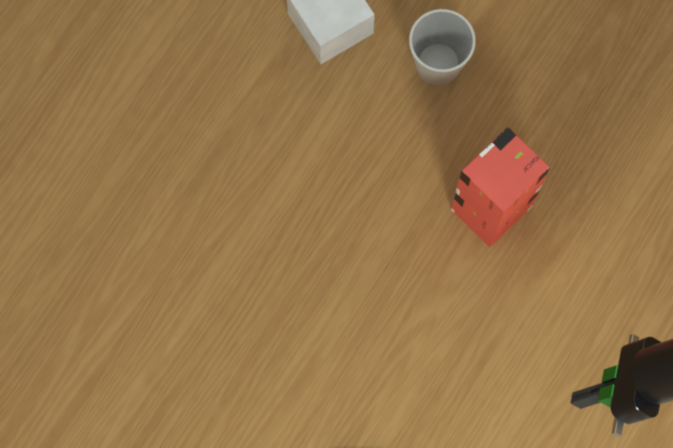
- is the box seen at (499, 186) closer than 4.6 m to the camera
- yes
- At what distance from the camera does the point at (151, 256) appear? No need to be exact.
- approx. 2.0 m
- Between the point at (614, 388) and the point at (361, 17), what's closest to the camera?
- the point at (614, 388)
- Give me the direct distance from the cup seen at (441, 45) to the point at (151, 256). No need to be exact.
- approx. 0.4 m
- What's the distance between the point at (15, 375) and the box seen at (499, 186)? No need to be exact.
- approx. 0.6 m
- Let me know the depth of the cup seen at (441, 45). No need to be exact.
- approx. 2.1 m
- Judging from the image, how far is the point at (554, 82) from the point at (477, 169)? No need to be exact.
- approx. 0.3 m
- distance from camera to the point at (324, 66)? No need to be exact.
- approx. 2.1 m
